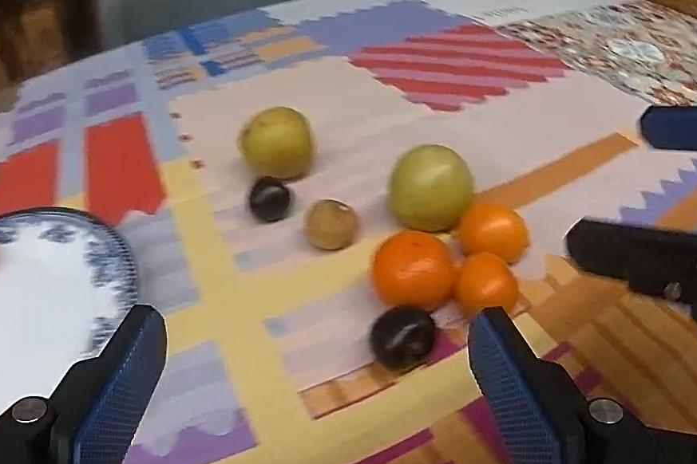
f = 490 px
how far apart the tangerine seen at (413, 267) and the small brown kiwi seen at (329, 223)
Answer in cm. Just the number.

6.1

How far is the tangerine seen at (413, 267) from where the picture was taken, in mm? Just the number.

212

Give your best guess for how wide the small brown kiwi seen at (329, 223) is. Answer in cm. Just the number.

2.8

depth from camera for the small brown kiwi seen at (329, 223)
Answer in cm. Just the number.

25.8

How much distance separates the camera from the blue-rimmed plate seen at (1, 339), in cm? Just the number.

22.5

